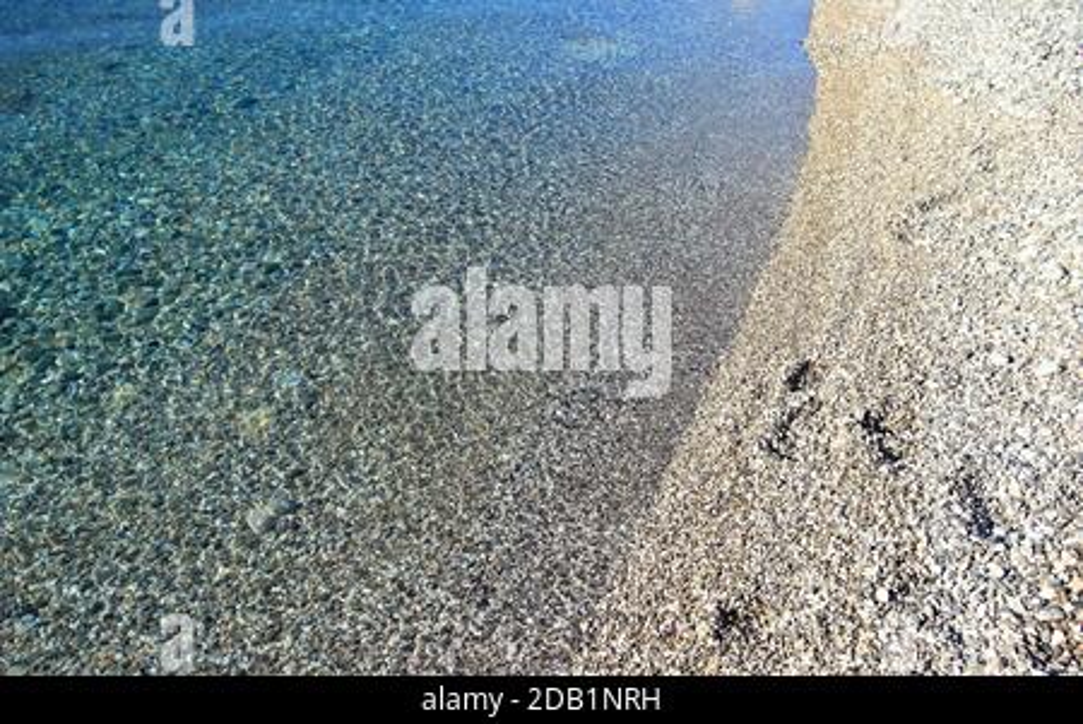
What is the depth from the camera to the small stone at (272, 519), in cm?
631.6
